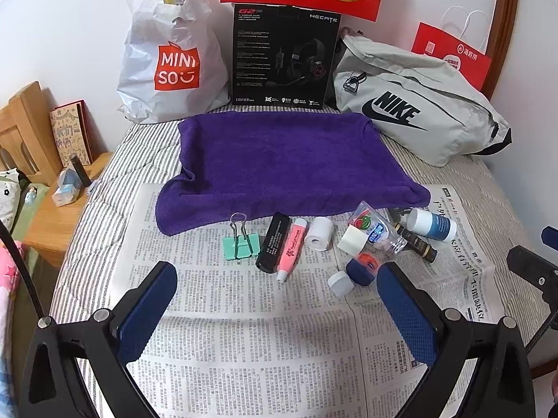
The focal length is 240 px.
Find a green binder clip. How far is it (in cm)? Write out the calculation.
Position in the image: (245, 245)
Edges: (225, 237), (257, 234)
Size in the image = sqrt((257 - 225)^2 + (237 - 234)^2) = 32 px
Physical size ≈ 3.8 cm
Depth = focal length * physical size / size in the image = 240 * 3.8 / 32 = 28.5 cm
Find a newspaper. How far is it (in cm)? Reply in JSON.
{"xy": [245, 350], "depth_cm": 18.9}
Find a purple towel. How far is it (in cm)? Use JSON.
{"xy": [258, 165], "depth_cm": 37.2}
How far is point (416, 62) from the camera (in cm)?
37.8
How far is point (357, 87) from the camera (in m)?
0.461
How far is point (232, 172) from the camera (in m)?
0.357
